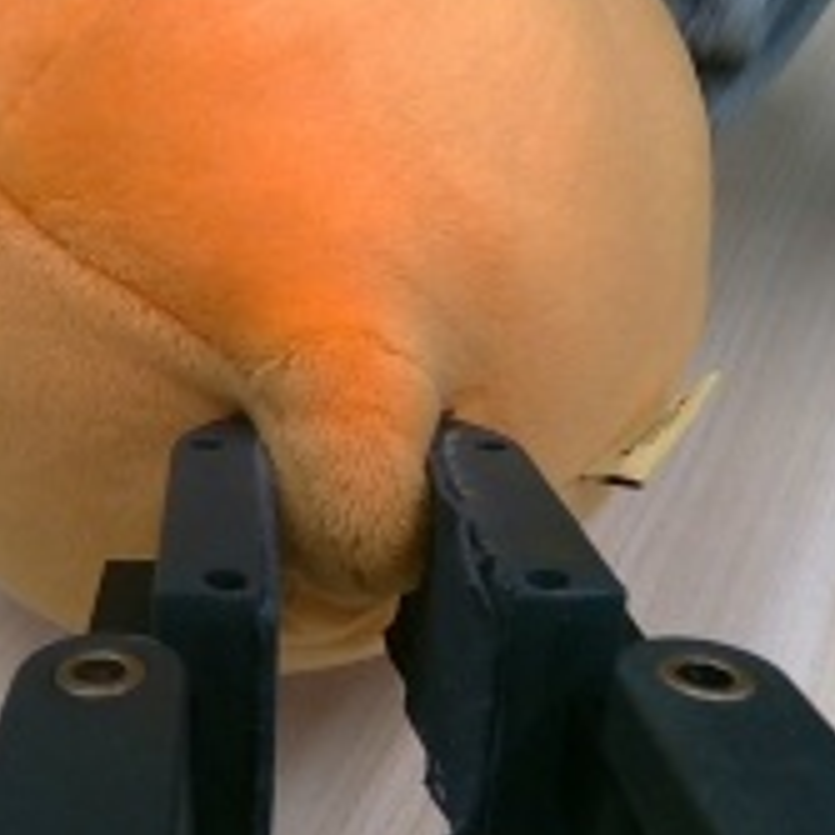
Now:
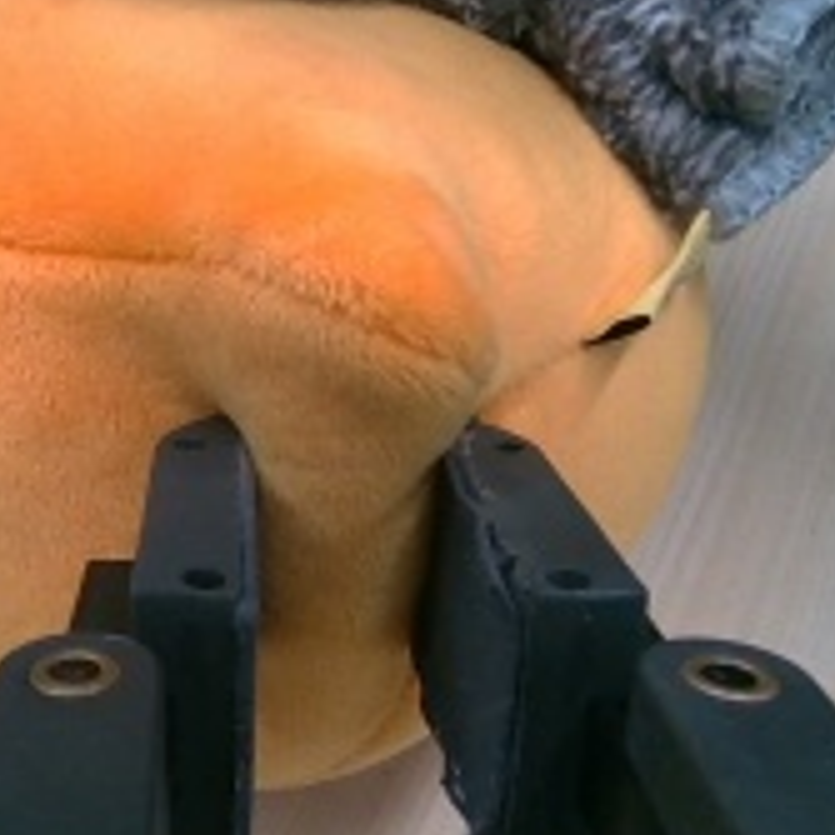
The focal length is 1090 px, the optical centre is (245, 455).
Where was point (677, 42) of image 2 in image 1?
moved
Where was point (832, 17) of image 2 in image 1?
moved
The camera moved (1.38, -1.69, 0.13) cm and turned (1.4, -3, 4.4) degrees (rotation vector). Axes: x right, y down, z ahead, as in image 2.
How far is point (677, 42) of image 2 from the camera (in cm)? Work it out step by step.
Same point in image 1: it moved, so can't triangulate
Estimated depth ≈ 12.7 cm
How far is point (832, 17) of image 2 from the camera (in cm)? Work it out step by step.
Same point in image 1: it moved, so can't triangulate
Estimated depth ≈ 12.7 cm
